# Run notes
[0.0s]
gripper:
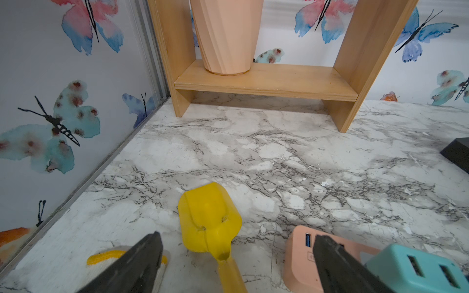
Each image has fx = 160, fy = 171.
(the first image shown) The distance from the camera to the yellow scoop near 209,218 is eighteen centimetres.
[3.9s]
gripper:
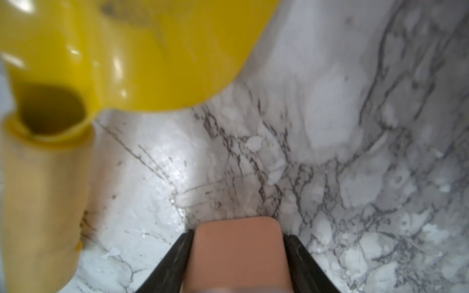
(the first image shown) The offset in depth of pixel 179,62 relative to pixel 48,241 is fourteen centimetres.
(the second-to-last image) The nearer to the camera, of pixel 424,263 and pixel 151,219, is pixel 424,263.
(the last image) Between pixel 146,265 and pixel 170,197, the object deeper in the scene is pixel 146,265.
